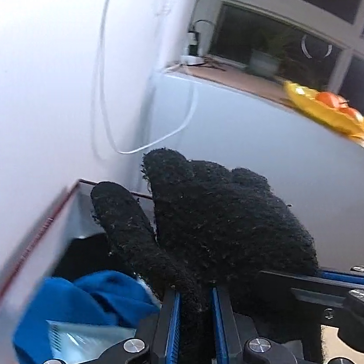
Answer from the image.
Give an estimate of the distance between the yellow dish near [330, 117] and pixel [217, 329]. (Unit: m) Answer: 0.597 m.
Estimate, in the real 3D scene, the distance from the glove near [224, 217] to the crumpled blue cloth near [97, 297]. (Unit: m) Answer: 0.142 m.
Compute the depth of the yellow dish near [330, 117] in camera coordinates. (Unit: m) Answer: 0.542 m.
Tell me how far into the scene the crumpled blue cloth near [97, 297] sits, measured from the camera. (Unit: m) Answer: 0.203 m.
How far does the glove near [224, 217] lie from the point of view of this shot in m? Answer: 0.128 m.
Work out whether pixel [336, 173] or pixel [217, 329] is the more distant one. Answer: Pixel [336, 173].
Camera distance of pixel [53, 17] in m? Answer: 0.182 m.
